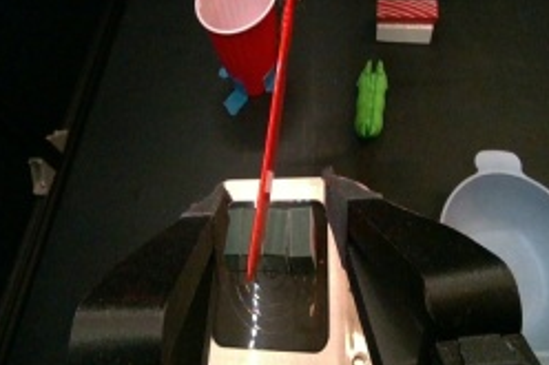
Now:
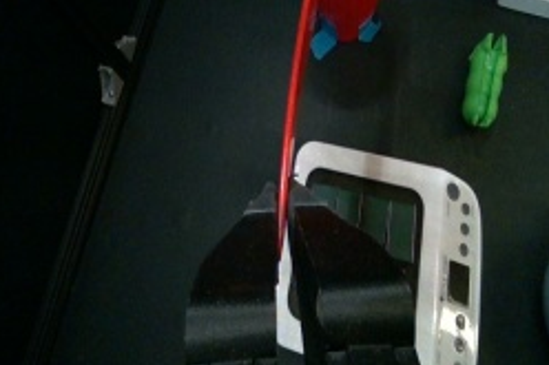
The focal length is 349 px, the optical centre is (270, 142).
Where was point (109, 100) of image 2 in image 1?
[41, 191]
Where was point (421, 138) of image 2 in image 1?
[326, 159]
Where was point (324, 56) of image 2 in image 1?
[238, 111]
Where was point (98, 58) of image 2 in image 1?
[28, 152]
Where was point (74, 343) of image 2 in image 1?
out of view
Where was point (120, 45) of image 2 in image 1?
[51, 138]
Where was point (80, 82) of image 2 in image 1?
[9, 176]
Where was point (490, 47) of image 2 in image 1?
[370, 71]
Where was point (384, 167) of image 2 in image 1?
[291, 187]
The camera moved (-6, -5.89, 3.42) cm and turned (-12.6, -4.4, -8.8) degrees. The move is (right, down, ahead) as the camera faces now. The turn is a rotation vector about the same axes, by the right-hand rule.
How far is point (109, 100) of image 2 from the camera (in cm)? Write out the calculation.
In image 1: (41, 191)
Lens distortion: small, but non-square pixels can throw off triangulation
Depth ≈ 44.7 cm
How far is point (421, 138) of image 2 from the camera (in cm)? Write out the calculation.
In image 1: (326, 159)
Lens distortion: small
With the camera's turn undone = (326, 159) rotated by (12.6, 4.4, 8.8) degrees = (357, 92)
Disparity in x = 357 − 421 = -64 px
Pixels from centre = 357 − 270 = 87 px
Depth = (focal length × move right − pixels from centre × move ahead) ÷ disparity = (349 × (-6) − 87 × 3.42) ÷ (-64) = (-2094 − 297.54) ÷ (-64) = -2391.54 ÷ (-64) = 37.4 cm
